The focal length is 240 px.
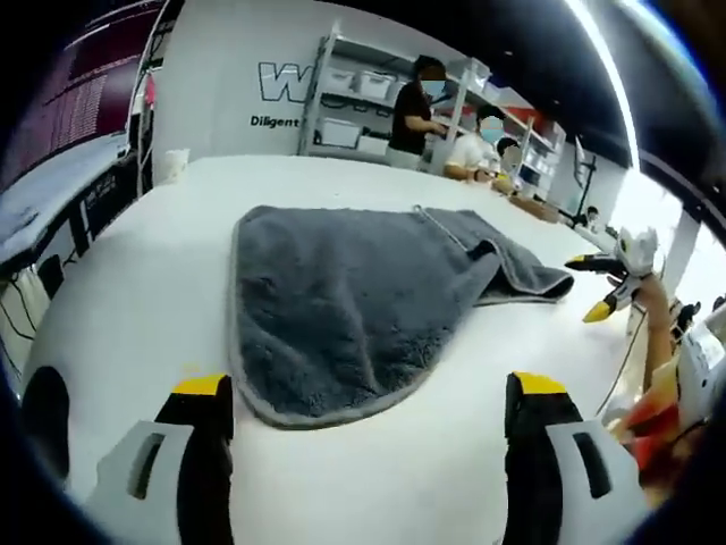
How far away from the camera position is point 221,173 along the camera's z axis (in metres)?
0.558

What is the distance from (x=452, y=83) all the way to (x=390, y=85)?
0.795m

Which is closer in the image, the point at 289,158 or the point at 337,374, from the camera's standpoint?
the point at 337,374

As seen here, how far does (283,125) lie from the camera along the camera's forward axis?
7.022ft

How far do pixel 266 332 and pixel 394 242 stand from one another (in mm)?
227

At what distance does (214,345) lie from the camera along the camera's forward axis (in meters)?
0.145

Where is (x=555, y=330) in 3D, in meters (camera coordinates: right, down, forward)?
(0.245, 0.076, 0.236)

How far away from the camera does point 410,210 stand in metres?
0.511

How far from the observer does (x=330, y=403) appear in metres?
0.125

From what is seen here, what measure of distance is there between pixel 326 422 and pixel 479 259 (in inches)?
11.77

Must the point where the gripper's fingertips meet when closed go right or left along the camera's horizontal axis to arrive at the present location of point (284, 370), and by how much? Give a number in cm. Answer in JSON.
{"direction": "left", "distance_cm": 4.9}

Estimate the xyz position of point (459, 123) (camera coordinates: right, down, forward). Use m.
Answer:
(1.186, -1.910, 2.482)

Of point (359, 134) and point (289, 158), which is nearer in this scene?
point (289, 158)

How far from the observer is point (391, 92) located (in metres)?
1.866

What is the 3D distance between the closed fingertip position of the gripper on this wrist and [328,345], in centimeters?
4.2

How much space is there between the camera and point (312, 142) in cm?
214.2

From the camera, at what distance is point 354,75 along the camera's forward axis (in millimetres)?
1716

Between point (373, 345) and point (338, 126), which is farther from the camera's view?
point (338, 126)

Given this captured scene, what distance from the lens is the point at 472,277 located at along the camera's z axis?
28.6 centimetres

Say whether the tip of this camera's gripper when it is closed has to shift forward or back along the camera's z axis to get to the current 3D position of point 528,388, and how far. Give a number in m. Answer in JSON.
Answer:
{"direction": "back", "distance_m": 0.048}

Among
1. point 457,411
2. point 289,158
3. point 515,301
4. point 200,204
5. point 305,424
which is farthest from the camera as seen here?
point 289,158

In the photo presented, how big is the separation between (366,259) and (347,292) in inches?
2.83

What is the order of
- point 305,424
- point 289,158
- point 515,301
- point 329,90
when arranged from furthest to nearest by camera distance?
point 329,90 > point 289,158 > point 515,301 > point 305,424

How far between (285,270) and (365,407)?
14.9 centimetres

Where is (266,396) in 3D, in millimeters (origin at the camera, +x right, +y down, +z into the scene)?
(-59, 72, 118)

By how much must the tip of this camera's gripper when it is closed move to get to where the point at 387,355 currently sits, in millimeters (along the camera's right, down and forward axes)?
(17, 9, 40)

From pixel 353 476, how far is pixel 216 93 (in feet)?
9.273
